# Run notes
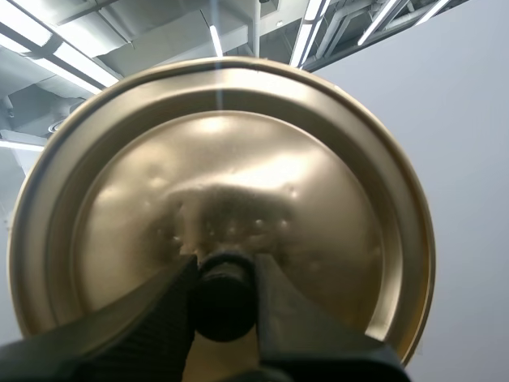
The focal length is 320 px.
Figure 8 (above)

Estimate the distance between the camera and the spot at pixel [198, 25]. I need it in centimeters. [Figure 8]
321.5
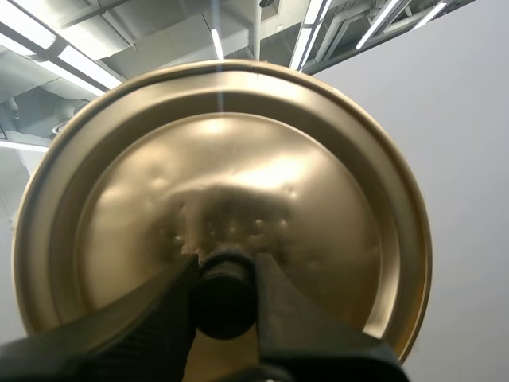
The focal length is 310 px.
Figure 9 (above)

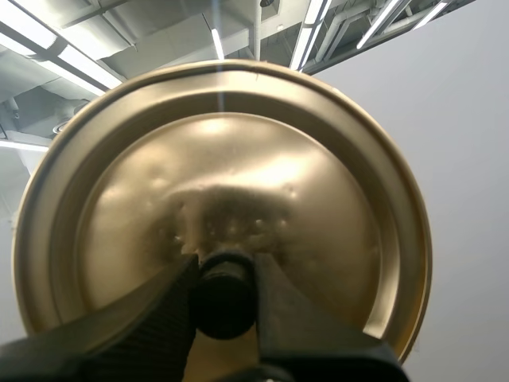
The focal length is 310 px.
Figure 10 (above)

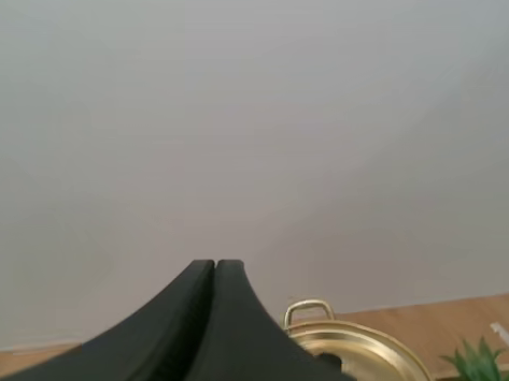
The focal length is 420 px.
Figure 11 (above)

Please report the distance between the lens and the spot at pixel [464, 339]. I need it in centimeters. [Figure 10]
47.7
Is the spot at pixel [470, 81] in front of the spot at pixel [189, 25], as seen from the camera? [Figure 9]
Yep.
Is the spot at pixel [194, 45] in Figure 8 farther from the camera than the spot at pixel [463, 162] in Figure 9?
Yep.
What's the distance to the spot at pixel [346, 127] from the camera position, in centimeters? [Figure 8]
14.5
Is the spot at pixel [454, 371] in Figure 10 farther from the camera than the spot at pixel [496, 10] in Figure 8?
Nope.
